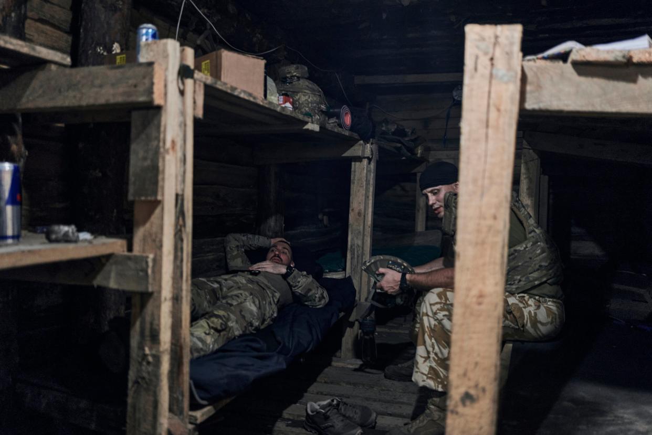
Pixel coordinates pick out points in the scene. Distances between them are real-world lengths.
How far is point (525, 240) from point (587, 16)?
10.5 feet

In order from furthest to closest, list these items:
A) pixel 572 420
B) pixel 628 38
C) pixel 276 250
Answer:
pixel 628 38 → pixel 276 250 → pixel 572 420

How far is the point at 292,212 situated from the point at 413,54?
2.67 metres

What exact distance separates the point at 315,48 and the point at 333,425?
4.75 meters

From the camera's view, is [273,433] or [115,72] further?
[273,433]

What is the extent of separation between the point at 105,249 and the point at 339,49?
526 cm

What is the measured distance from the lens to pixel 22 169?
3090 mm

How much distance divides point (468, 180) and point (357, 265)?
3749 millimetres

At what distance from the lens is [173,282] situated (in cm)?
257

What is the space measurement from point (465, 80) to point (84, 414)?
8.53 feet

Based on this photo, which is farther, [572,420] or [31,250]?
[572,420]

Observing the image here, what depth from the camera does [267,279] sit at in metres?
4.75

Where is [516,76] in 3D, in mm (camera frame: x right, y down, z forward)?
(673, -498, 1887)

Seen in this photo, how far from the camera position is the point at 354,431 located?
12.1 feet

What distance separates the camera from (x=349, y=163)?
8375 mm

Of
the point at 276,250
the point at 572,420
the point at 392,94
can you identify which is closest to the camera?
the point at 572,420

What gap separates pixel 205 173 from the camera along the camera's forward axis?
16.1ft

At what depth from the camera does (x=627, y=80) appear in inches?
77.3

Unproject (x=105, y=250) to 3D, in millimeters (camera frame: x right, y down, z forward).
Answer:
(-970, 146, 2354)

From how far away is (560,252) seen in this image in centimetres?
796

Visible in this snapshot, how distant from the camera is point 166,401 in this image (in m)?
2.47

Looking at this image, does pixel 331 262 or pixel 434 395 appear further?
pixel 331 262

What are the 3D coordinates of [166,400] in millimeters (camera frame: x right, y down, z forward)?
(-739, 847, 2479)
